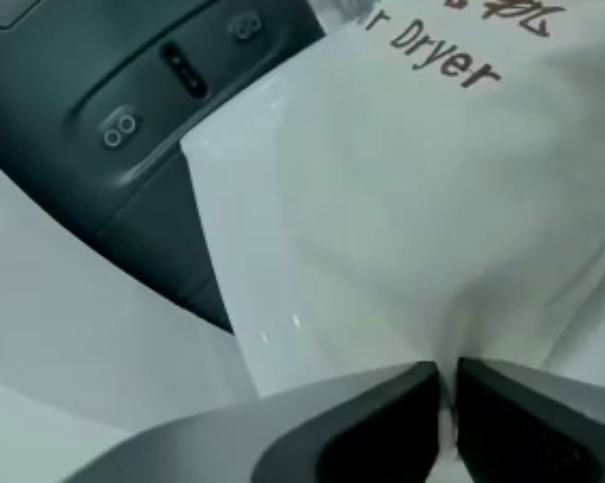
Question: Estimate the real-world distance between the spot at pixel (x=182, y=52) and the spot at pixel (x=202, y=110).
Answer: About 8.3 centimetres.

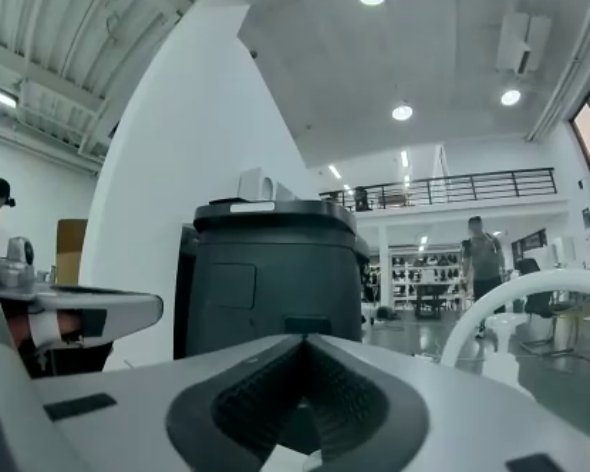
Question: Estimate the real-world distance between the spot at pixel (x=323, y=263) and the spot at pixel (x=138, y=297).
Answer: About 44.2 centimetres.

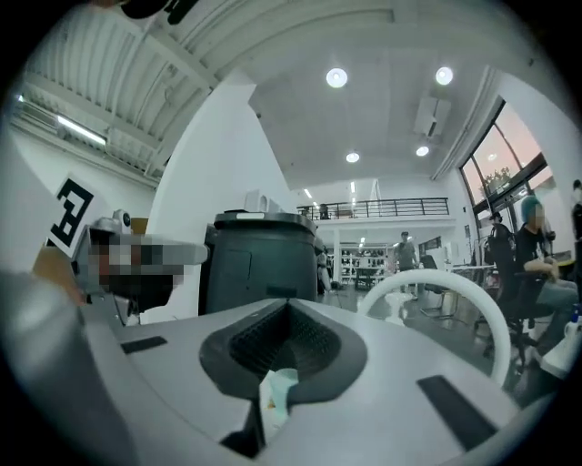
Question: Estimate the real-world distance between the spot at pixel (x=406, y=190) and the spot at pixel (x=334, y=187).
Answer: About 244.5 centimetres.

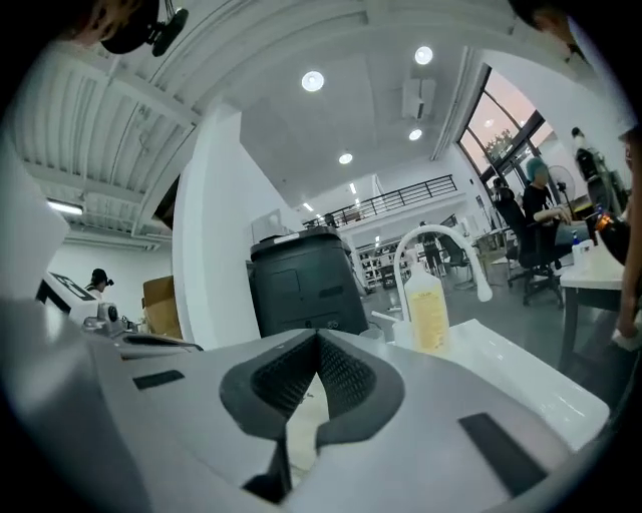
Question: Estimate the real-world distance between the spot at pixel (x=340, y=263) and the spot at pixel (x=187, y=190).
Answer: About 90.8 centimetres.

